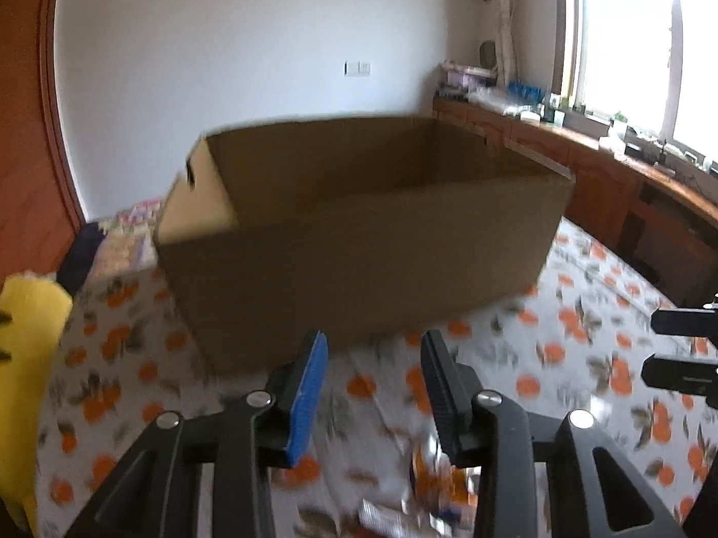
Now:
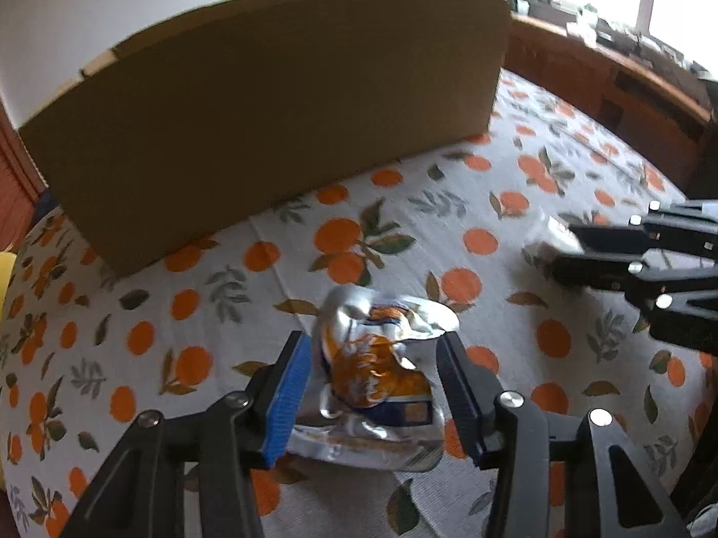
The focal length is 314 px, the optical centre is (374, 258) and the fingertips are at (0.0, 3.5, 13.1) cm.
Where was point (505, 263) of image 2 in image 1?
[545, 405]
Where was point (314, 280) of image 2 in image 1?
[407, 412]
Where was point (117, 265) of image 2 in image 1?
[215, 362]
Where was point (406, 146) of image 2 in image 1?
[475, 301]
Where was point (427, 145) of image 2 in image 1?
[490, 299]
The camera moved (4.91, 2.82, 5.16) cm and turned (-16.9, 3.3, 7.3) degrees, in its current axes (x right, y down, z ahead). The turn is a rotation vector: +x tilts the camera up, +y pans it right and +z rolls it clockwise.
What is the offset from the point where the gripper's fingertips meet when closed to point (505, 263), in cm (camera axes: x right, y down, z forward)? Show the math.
In image 1: (545, 405)
Lens distortion: too large to triangulate
Depth by eye: about 16.2 cm
Right of the camera: about 7.2 cm
Down from the camera: about 0.3 cm
Offset = (right, down, depth) - fingertips = (7.2, 0.3, 16.2) - (0.0, 3.5, 13.1) = (7.2, -3.2, 3.1) cm
Is that point where the fingertips would close? no
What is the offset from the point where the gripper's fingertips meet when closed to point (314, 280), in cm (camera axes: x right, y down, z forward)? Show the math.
In image 1: (407, 412)
Lens distortion: noticeable, but triangulation still works here
With the camera's turn undone = (407, 412) rotated by (16.9, -3.3, -7.3) degrees = (399, 305)
Parallax in x = 399 - 314 = 85 px
Pixels from centre = 399 - 374 = 25 px
Depth = (focal length * move right - pixels from centre * move ahead) / parallax = (314 * 4.91 - 25 * 5.16) / 85 = (1541.74 - 129) / 85 = 1412.74 / 85 = 16.6 cm
Right of the camera = (x - centre x) * depth / focal length = (314 - 374) * 16.6 / 314 = -3.2 cm
Down from the camera = (y - centre y) * depth / focal length = (280 - 258) * 16.6 / 314 = 1.2 cm
Offset = (right, down, depth) - fingertips = (-3.2, 1.2, 16.6) - (0.0, 3.5, 13.1) = (-3.2, -2.3, 3.5) cm
Is that point where the fingertips would close? no
